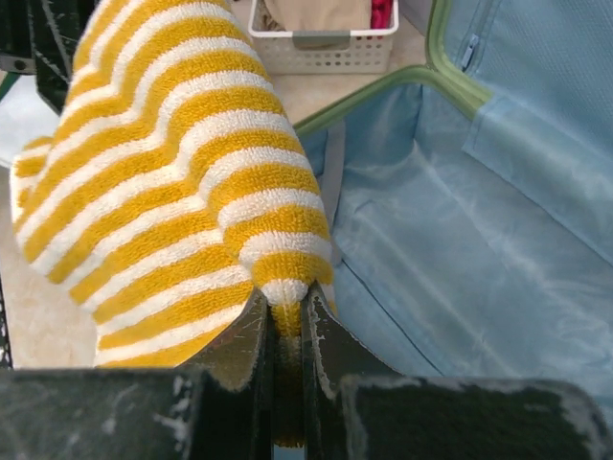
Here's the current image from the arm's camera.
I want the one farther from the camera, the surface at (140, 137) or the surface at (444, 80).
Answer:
surface at (444, 80)
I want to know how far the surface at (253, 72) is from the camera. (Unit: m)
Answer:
0.158
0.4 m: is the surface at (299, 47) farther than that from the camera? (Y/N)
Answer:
Y
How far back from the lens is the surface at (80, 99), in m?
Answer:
0.187
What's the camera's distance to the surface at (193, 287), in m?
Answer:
0.157
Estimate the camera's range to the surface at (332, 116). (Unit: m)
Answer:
0.456
